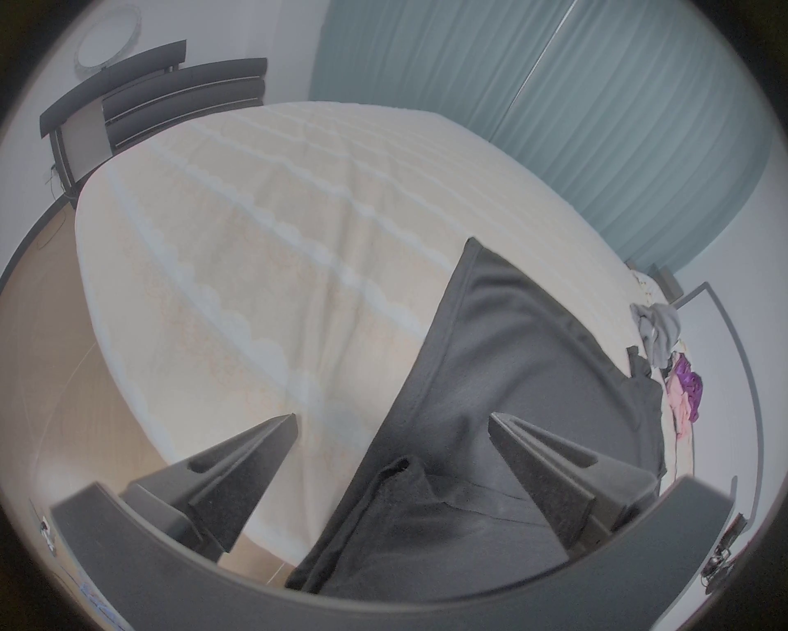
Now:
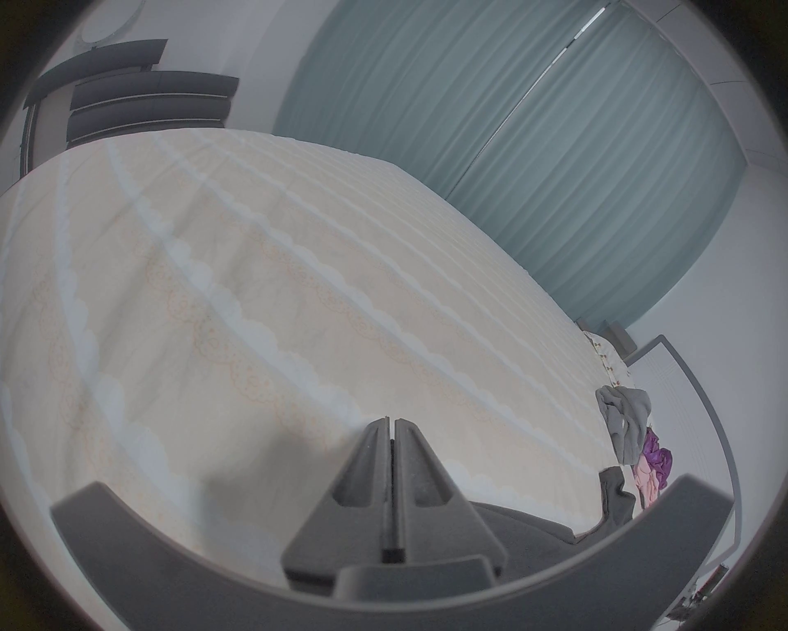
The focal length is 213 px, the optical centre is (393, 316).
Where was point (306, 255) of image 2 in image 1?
[419, 172]
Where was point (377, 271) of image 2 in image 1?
[456, 183]
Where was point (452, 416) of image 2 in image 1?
[508, 246]
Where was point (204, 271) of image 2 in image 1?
[379, 174]
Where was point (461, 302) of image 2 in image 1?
[508, 206]
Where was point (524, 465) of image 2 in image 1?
[556, 288]
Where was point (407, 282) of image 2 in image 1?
[474, 190]
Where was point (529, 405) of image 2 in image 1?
[559, 267]
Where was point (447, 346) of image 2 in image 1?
[501, 221]
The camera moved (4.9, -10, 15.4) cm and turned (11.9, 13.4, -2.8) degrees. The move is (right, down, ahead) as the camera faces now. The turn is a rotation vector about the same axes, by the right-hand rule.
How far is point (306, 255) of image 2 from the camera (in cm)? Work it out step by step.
In image 1: (419, 172)
Lens distortion: too large to triangulate
Estimated depth: about 16.4 cm
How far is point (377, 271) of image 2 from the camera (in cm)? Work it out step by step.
In image 1: (456, 183)
Lens distortion: too large to triangulate
Estimated depth: about 20.3 cm
